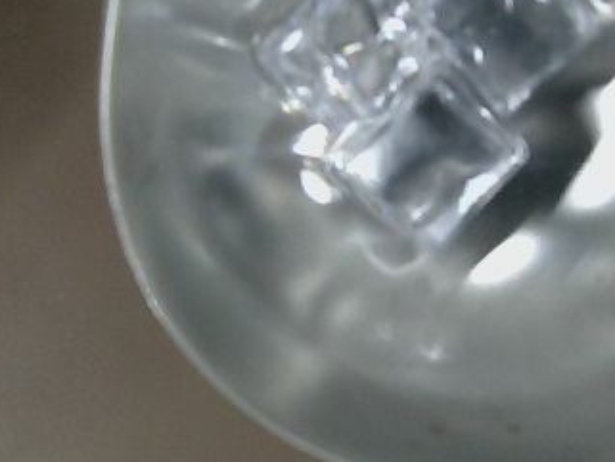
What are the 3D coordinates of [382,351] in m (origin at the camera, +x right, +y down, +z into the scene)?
(0.013, 0.021, 0.151)

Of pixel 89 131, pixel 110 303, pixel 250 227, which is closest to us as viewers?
pixel 250 227

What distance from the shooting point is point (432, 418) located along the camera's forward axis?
0.455 ft

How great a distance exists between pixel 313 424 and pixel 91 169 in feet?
0.627

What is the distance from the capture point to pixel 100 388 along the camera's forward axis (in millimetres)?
354

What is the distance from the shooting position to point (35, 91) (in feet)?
0.960

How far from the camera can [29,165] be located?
1.000ft

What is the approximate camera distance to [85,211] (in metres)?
0.315

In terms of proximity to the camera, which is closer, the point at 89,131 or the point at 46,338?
the point at 89,131

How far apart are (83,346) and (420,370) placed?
0.727ft

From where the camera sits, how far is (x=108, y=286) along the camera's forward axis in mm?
332

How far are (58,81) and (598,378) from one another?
0.680 feet

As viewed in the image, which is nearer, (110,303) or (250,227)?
(250,227)

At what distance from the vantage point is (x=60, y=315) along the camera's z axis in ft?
1.100

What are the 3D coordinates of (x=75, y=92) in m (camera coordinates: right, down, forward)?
(-0.073, -0.044, 0.294)

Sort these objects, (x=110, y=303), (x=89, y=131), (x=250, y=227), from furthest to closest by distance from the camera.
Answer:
1. (x=110, y=303)
2. (x=89, y=131)
3. (x=250, y=227)

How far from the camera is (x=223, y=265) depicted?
158mm

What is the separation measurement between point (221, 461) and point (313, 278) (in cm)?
24.5

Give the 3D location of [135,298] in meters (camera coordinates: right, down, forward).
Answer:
(-0.063, 0.025, 0.335)

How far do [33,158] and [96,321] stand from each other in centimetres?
6.8

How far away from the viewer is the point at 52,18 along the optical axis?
282mm

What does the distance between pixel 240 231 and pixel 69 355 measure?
207 millimetres
